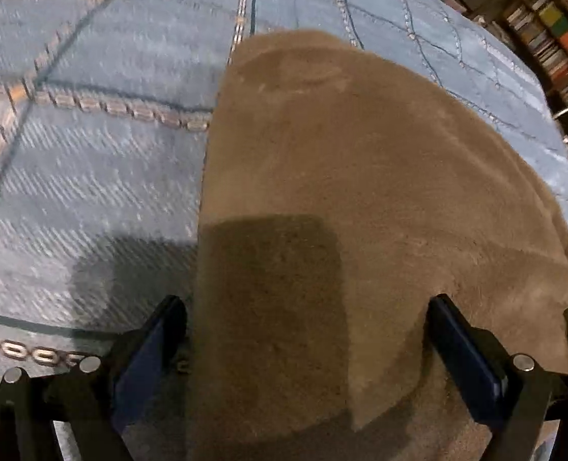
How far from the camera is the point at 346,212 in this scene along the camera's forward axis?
0.367 feet

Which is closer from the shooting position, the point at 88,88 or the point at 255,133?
the point at 255,133

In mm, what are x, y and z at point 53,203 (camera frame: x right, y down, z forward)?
(-112, -11, 121)

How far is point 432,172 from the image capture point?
12.8cm

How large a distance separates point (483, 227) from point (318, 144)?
0.091 metres

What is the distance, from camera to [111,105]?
15.1 cm

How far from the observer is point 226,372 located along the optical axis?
8.8cm

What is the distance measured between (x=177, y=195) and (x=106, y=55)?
4.57 inches

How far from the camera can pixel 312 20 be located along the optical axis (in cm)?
28.4

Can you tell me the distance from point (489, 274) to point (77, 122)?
0.227 m

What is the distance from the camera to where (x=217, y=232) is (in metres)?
0.108

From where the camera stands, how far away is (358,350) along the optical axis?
0.095 m

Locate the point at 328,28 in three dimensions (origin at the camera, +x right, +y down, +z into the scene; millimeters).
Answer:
(46, -220, 289)

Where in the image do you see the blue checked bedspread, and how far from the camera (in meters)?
(53, 134), 0.129 meters

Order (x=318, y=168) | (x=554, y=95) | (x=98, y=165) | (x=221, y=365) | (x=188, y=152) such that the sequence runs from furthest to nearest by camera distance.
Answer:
(x=554, y=95), (x=188, y=152), (x=98, y=165), (x=318, y=168), (x=221, y=365)

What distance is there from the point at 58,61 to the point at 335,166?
188 mm

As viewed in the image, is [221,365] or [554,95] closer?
[221,365]

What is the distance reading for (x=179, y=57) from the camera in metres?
0.186

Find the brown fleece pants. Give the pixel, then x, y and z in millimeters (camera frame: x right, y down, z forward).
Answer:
[359, 235], at (27, 2, 109)
